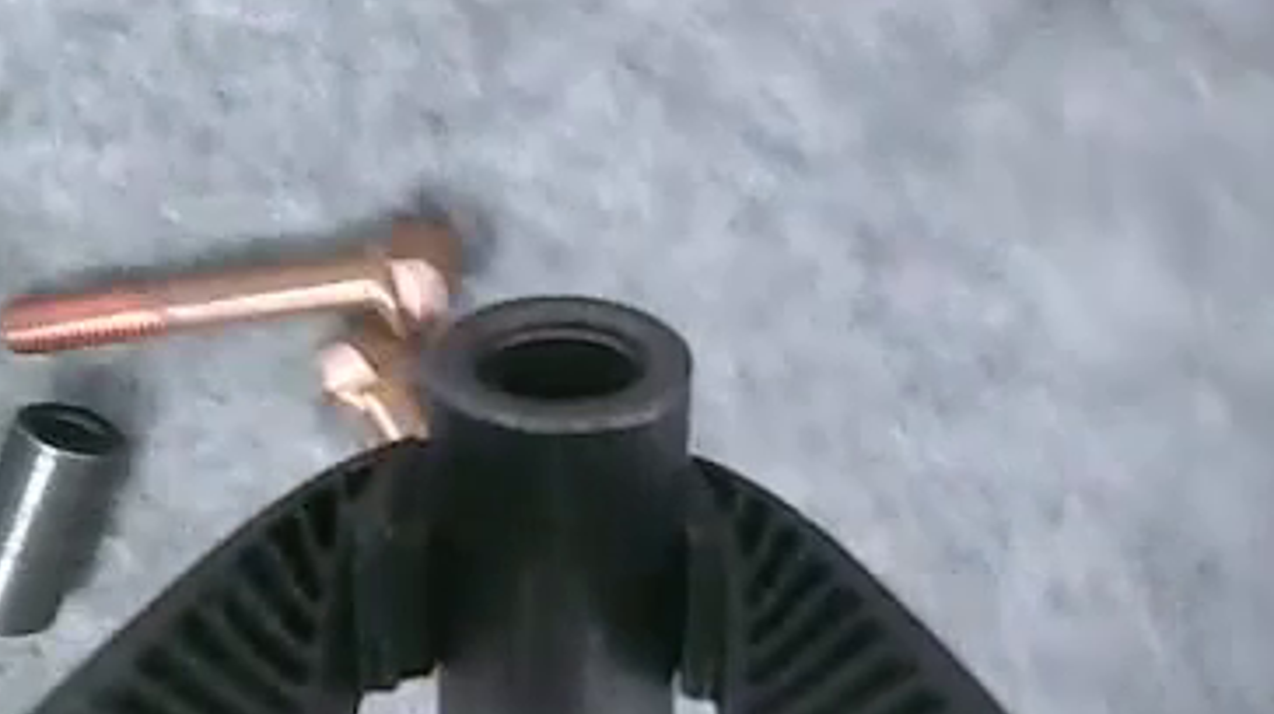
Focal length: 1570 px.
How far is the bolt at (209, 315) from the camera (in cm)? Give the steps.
Physical span ≈ 7.2 cm
Edge pixels: (26, 353), (459, 265)
Apparent span = sqrt((459 - 26)^2 + (353 - 265)^2) = 442 px
Distance from the camera = focal length * physical span / apparent span = 1570 * 7.2 / 442 = 25.6 cm
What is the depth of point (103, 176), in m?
0.256
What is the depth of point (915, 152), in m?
0.248
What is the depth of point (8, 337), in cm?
25.4
